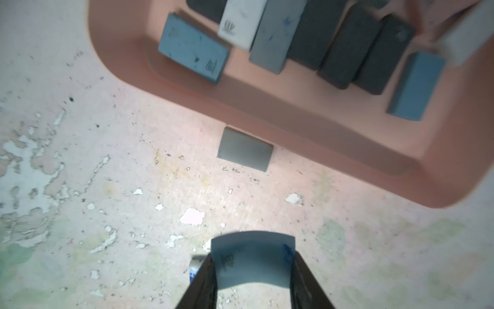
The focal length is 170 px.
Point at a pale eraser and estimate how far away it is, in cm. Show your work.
Position in the image: (242, 14)
Edges: (223, 13), (258, 25)
Size in the image = sqrt((258 - 223)**2 + (25 - 13)**2) = 37 px
Actual size ~ 2.5 cm
Distance = focal length * actual size / size in the image = 170 * 2.5 / 37 = 11.5 cm
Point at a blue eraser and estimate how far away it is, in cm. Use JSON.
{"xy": [186, 45], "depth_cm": 12.4}
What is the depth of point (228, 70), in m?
0.139
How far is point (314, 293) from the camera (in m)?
0.065
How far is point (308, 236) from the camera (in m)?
0.182
